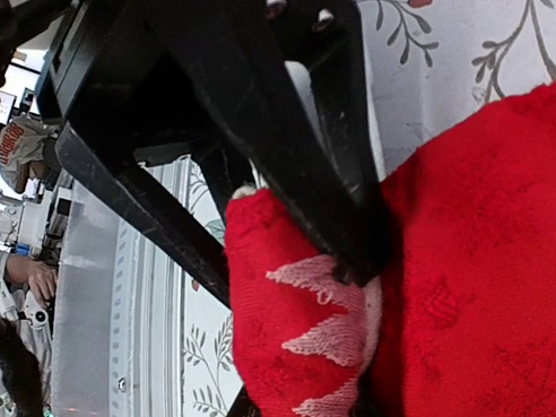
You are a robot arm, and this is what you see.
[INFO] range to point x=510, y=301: 2.4 in.
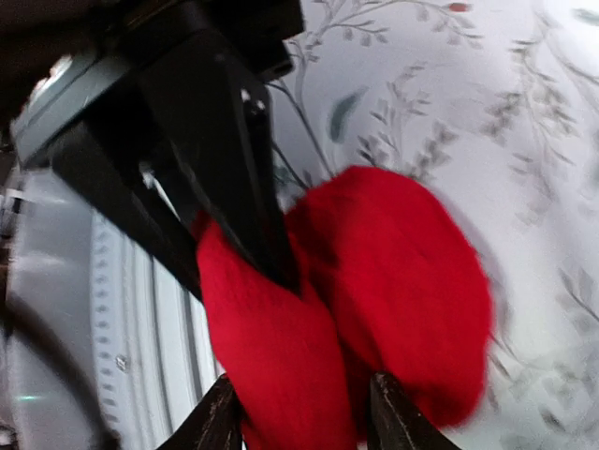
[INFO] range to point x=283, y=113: 5.8 in.
